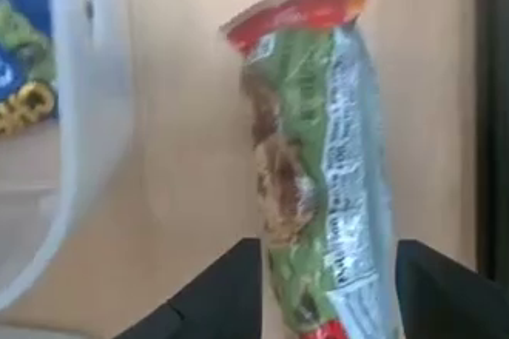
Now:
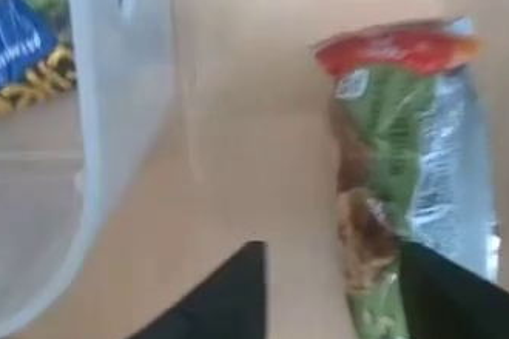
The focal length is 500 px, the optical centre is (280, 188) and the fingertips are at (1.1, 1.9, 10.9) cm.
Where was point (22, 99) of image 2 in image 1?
out of view
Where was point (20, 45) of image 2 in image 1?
out of view
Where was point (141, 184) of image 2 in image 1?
[100, 210]
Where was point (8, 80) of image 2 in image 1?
out of view
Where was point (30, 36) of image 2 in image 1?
[2, 72]
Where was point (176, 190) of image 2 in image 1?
[132, 216]
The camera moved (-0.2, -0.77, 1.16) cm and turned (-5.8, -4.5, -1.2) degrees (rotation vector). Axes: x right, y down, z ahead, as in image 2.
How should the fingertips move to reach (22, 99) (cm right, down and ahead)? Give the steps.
Same point in image 1: out of view, so can't triangulate
Depth ≈ 11.2 cm
Right of the camera = (x - centre x) * depth / focal length = (22 - 280) * 11.2 / 500 = -5.8 cm
Down from the camera = (y - centre y) * depth / focal length = (99 - 188) * 11.2 / 500 = -2.0 cm
From the fingertips = (right, down, depth) - fingertips = (-5.8, -2.0, 11.2) - (1.1, 1.9, 10.9) = (-6.9, -3.9, 0.3) cm
Between the fingers? no
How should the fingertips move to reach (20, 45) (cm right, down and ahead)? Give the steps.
Same point in image 1: out of view, so can't triangulate
Depth ≈ 10.6 cm
Right of the camera = (x - centre x) * depth / focal length = (20 - 280) * 10.6 / 500 = -5.5 cm
Down from the camera = (y - centre y) * depth / focal length = (45 - 188) * 10.6 / 500 = -3.0 cm
From the fingertips = (right, down, depth) - fingertips = (-5.5, -3.0, 10.6) - (1.1, 1.9, 10.9) = (-6.6, -4.9, -0.3) cm
Between the fingers? no
